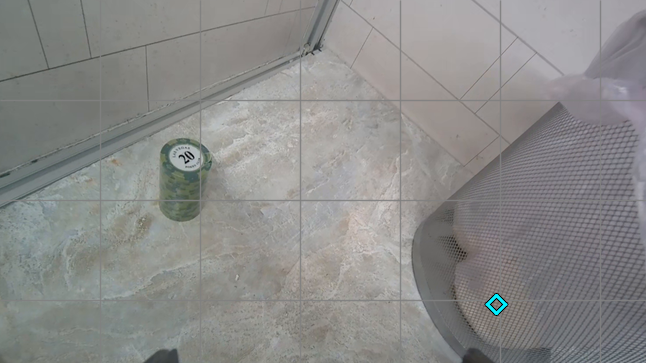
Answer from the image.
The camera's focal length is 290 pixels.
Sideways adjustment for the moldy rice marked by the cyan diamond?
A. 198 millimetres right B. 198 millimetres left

A

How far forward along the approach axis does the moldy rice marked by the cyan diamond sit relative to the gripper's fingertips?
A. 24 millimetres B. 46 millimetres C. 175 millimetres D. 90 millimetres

C

